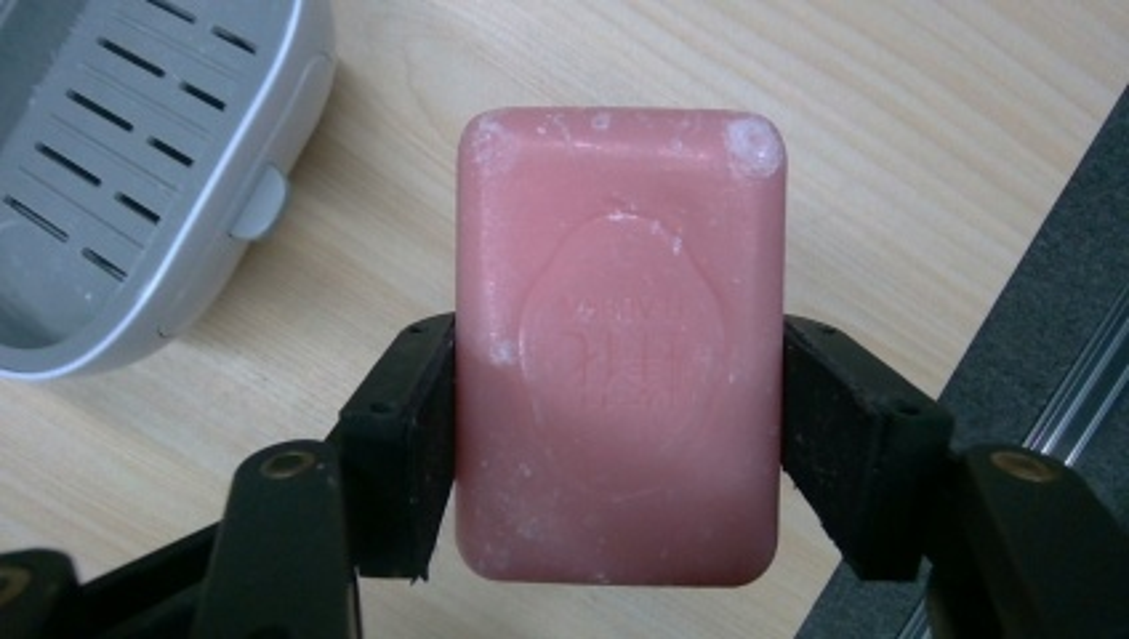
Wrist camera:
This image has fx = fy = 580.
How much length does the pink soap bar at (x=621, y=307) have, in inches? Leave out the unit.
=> 2.8
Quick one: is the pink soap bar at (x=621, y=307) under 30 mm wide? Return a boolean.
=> False
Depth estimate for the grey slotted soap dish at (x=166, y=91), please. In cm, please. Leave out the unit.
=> 15.0
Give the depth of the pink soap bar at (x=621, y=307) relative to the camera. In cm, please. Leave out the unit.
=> 8.7
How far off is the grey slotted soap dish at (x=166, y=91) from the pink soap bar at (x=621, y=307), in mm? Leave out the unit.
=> 141
